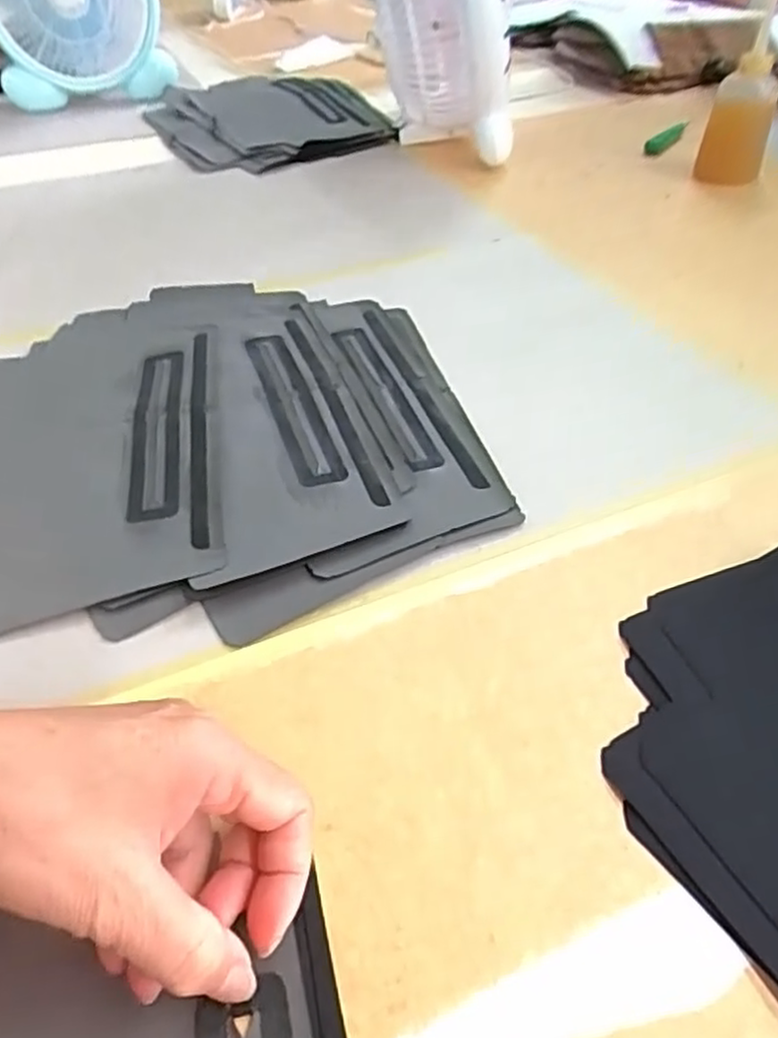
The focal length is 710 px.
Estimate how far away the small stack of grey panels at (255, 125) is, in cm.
90.1
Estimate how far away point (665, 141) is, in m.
0.793
